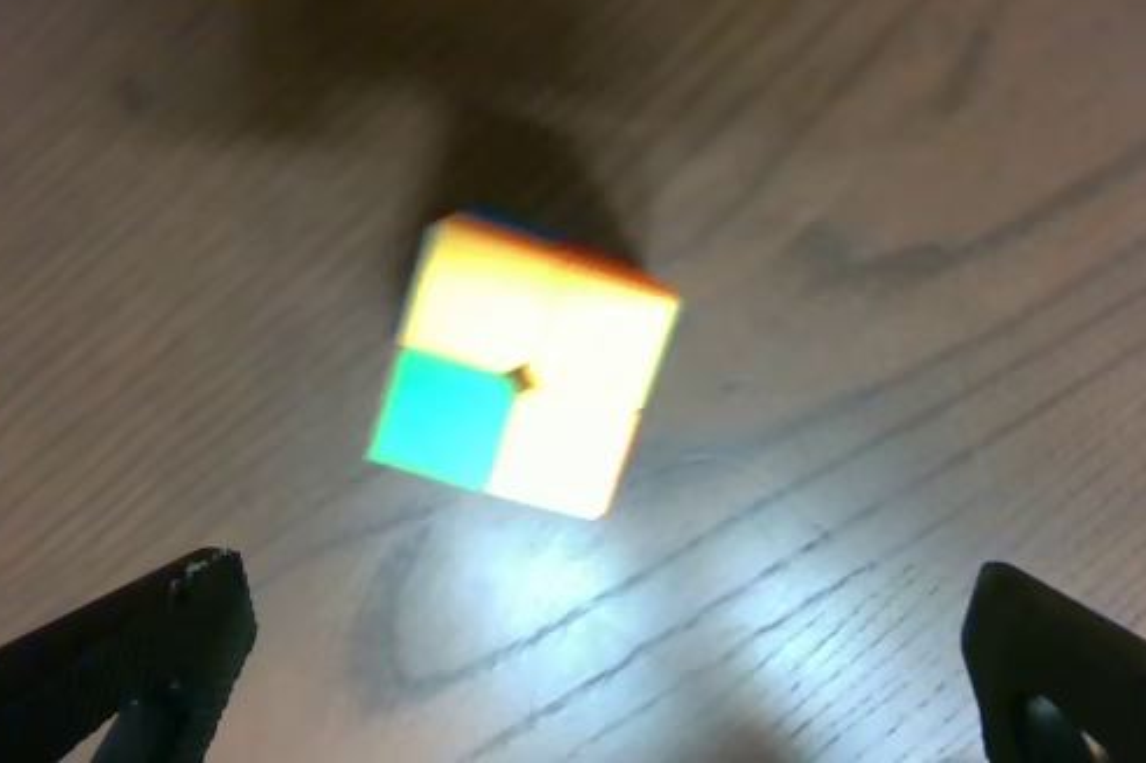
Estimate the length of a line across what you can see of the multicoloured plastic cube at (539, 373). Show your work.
Real span ≈ 5.0 cm
Opposite edges: (399, 331), (642, 405)
Span in pixels = √((642 − 399)² + (405 − 331)²) = 254 px
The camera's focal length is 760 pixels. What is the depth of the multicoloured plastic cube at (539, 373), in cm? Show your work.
Depth = focal length × real span / span in pixels = 760 × 5.0 / 254 = 15.0 cm
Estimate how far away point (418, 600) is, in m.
0.212
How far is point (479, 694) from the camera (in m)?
0.220
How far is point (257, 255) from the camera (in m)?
0.189
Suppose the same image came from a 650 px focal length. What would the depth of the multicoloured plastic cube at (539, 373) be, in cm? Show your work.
Depth = focal length × real span / span in pixels = 650 × 5.0 / 254 = 12.8 cm
